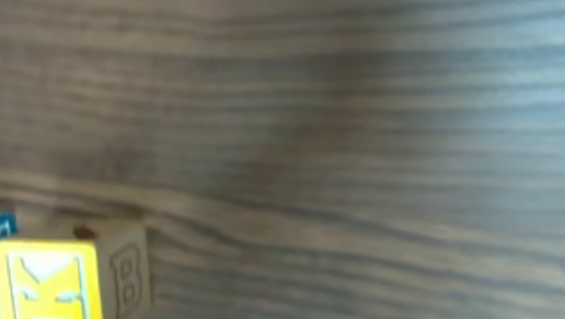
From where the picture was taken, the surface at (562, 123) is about 0.151 m away.
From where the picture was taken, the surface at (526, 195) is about 0.156 m away.
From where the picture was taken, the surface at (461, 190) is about 0.160 m away.
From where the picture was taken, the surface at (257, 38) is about 0.167 m away.
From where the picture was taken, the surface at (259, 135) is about 0.171 m away.
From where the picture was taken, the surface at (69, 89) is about 0.182 m away.
